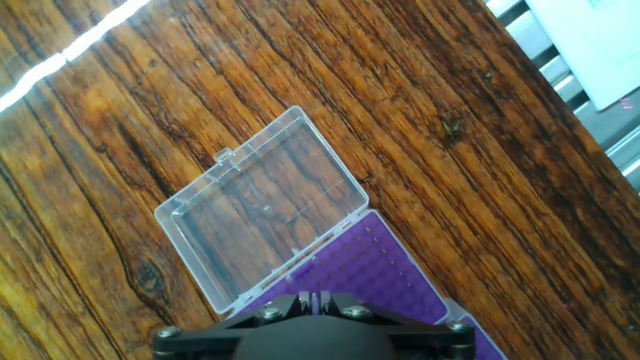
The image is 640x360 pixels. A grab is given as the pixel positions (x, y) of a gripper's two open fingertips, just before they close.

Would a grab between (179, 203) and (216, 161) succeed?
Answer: No

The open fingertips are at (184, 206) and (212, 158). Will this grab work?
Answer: No

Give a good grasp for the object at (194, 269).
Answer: [[172, 173], [224, 192]]

